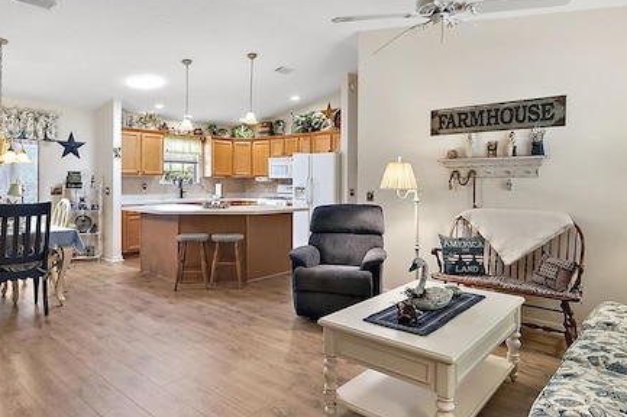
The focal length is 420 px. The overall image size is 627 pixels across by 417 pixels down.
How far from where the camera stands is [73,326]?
11.7ft

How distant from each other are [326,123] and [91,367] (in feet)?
17.0

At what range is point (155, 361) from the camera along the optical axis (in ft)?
9.66

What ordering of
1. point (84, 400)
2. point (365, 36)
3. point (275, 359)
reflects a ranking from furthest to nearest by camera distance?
point (365, 36) > point (275, 359) > point (84, 400)

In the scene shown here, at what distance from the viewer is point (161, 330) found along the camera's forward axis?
3527 mm

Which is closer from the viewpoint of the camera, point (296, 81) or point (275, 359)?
point (275, 359)

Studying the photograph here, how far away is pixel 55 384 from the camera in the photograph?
8.43ft

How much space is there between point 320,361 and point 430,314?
100 cm

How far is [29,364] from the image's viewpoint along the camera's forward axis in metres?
2.82

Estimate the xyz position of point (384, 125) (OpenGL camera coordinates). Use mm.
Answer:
(772, 934, -4618)

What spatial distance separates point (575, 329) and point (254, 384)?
2.47m

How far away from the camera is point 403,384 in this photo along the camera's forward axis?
2.53 m

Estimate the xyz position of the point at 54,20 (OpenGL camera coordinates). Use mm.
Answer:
(-2492, 1799, -3708)

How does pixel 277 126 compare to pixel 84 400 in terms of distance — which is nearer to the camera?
pixel 84 400

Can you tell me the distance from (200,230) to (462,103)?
11.0 ft

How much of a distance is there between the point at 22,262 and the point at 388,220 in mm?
3590

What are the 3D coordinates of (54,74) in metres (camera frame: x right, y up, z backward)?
(-3.34, 1.73, -5.03)

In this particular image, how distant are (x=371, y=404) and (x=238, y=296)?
262 centimetres

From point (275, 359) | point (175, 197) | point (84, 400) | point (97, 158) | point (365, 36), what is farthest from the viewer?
point (175, 197)

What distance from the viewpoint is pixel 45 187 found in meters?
6.13

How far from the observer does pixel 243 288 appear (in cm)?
494

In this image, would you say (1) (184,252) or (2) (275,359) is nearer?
(2) (275,359)

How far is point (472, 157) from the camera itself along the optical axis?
160 inches
